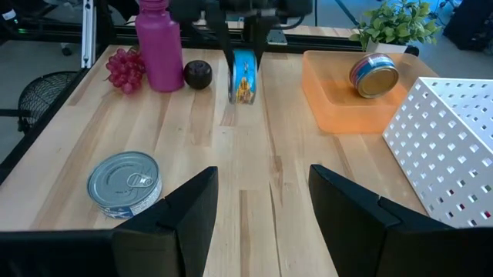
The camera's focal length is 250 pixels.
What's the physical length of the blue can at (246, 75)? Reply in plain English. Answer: In the real world, the longest dimension of the blue can at (246, 75) is about 7.7 centimeters.
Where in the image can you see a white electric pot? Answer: This image doesn't seem to have a white electric pot in it.
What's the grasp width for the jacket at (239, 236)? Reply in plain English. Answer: I can't tell, because I don't see any jacket.
